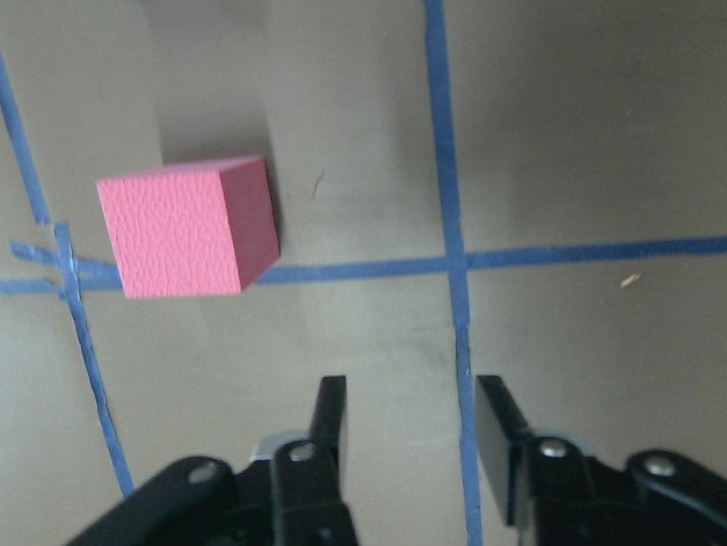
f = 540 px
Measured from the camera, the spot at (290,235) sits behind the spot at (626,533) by 20.7 cm.
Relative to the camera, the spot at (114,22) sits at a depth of 28.3 cm.
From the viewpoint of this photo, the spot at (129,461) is 38.3 cm away.
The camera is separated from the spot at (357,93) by 27.4 cm.
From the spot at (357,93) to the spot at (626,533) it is 23.0 cm.
